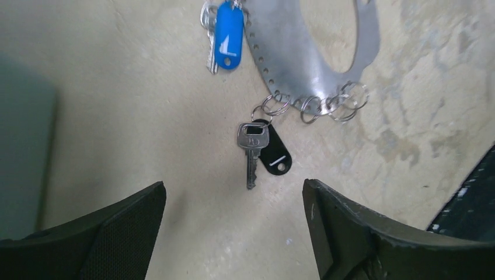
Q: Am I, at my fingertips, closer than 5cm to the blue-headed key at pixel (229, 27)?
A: Nope
